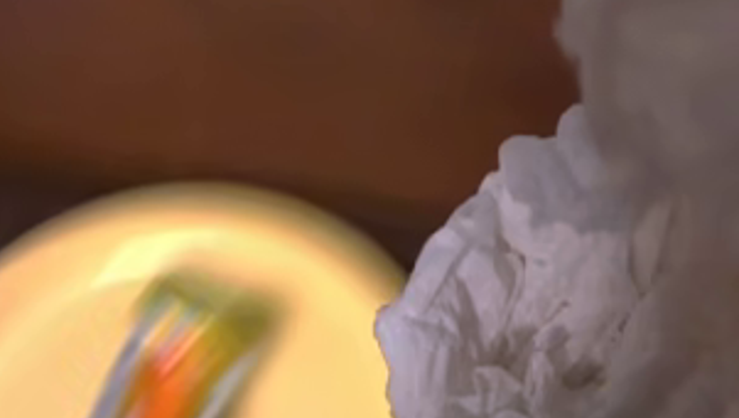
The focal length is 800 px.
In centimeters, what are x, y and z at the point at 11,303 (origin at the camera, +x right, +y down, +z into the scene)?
(-11.7, 3.2, 29.1)

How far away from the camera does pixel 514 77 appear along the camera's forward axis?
1.029 ft

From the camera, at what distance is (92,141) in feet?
1.07

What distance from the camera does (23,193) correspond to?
1.047 ft

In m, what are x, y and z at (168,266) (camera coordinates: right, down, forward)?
(-0.066, 0.020, 0.288)

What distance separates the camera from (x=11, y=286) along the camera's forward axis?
29.0cm

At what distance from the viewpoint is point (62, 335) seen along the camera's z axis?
290mm

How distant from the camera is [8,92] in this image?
0.34 meters

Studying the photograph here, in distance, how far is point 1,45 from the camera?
0.35m

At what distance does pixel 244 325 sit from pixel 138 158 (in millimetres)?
82

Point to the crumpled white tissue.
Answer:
[634,293]

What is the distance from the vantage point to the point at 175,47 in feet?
1.10

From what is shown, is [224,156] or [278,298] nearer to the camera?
[278,298]

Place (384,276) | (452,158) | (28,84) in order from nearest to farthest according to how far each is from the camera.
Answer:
(384,276) → (452,158) → (28,84)

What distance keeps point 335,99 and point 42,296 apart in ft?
0.40

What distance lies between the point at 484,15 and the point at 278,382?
164 mm

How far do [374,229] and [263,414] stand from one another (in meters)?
0.07

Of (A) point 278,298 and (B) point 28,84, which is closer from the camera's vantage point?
(A) point 278,298
